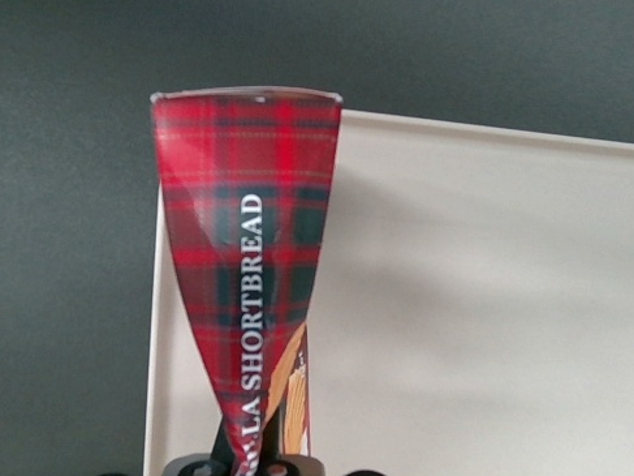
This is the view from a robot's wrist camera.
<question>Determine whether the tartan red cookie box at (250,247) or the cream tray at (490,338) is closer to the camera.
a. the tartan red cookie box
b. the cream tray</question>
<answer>a. the tartan red cookie box</answer>
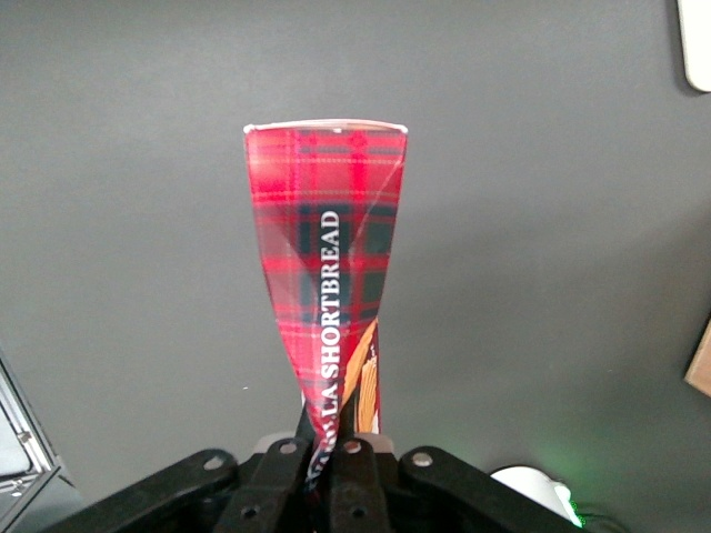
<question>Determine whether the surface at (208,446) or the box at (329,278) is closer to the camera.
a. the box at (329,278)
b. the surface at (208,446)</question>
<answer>a. the box at (329,278)</answer>
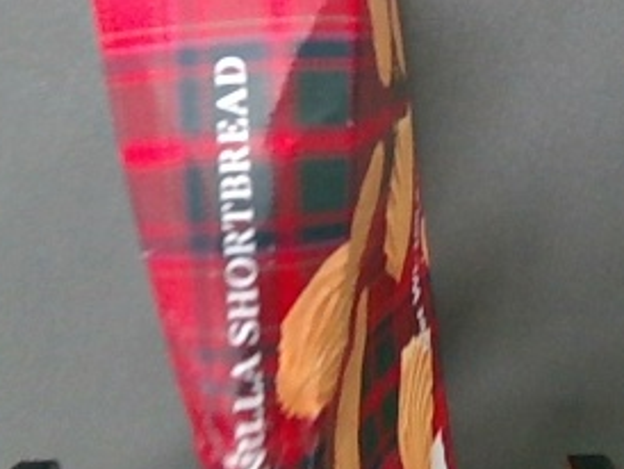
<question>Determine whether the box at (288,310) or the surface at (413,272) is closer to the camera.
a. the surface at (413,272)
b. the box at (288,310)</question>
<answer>b. the box at (288,310)</answer>
